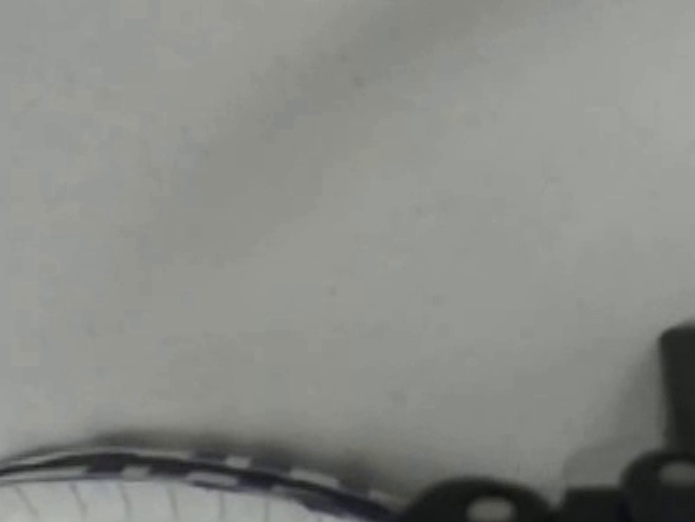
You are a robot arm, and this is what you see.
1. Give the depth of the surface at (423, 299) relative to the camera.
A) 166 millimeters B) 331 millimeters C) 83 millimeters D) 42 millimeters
A
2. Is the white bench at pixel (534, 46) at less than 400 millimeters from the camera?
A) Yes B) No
A
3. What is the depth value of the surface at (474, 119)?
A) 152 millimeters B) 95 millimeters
A
